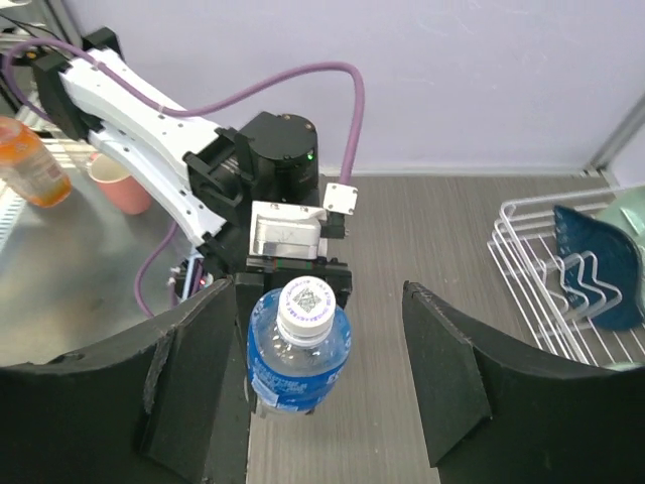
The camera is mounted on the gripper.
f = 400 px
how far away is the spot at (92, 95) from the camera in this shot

about 41 cm

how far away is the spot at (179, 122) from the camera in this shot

about 41 cm

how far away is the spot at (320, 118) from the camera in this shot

about 78 cm

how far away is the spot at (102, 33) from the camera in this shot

about 44 cm

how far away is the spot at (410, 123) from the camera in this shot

about 79 cm

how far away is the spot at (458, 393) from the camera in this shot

about 9 cm

